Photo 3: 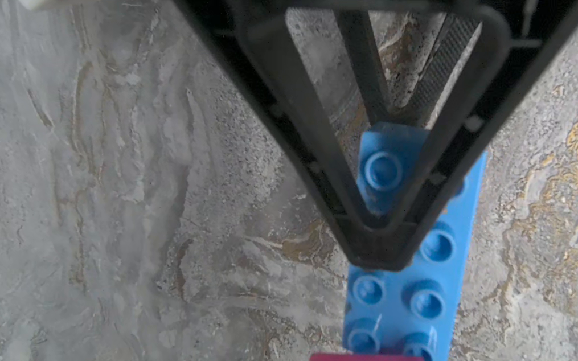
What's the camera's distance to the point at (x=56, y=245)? ~27.9 centimeters
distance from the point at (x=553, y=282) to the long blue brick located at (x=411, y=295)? ~10.0 centimeters
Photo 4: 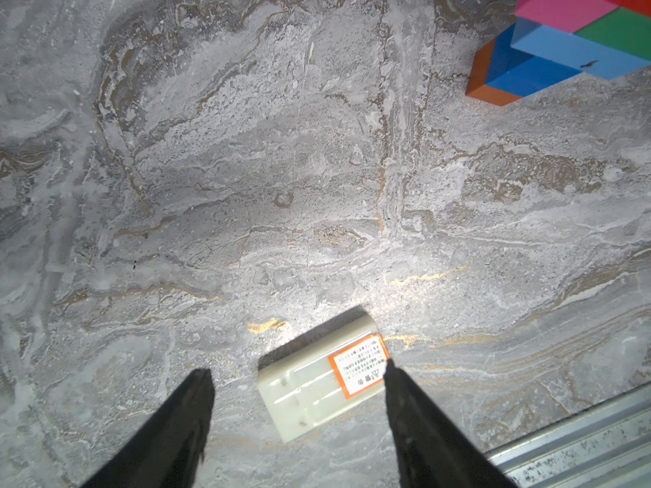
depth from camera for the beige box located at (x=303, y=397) ~20.2 centimeters
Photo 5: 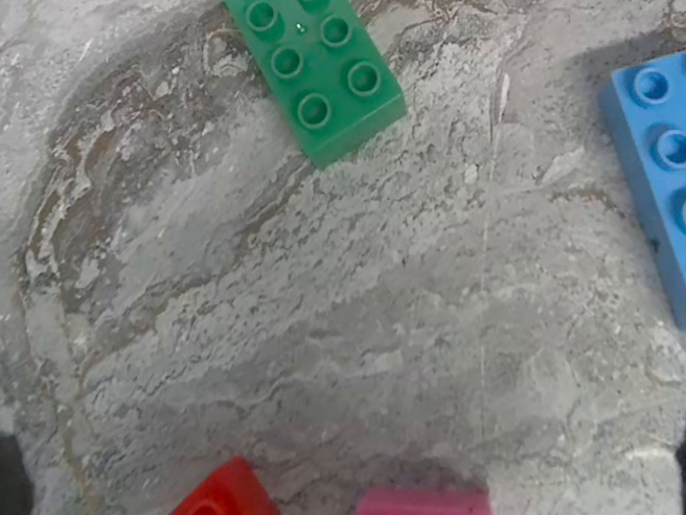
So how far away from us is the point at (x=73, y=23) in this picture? ~23.0 centimeters
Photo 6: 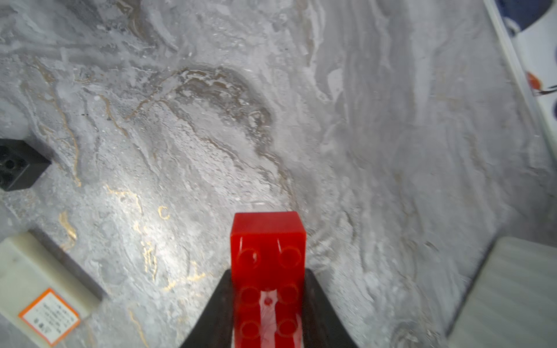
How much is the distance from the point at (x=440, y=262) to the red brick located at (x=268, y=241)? ~30.9 centimeters
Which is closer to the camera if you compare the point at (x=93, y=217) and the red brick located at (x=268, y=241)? the red brick located at (x=268, y=241)
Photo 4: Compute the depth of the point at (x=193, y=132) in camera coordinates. ~18.3 centimeters
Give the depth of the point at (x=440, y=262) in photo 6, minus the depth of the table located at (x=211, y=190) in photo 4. 7.3 centimeters
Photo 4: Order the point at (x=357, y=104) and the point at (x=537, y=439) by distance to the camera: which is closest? the point at (x=357, y=104)
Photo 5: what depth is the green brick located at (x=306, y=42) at ~19.7 centimeters
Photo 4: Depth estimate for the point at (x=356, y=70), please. ~19.7 centimeters
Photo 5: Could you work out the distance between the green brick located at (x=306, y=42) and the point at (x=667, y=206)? ~10.5 centimeters
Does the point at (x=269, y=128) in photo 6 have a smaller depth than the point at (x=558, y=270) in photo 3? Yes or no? no
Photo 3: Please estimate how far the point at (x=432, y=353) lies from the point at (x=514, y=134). ~9.6 centimeters
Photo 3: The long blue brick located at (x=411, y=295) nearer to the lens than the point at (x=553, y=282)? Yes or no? yes
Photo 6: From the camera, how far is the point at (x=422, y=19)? ~23.8 centimeters
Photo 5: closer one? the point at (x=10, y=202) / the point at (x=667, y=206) the point at (x=667, y=206)
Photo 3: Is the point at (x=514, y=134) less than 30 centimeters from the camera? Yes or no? yes
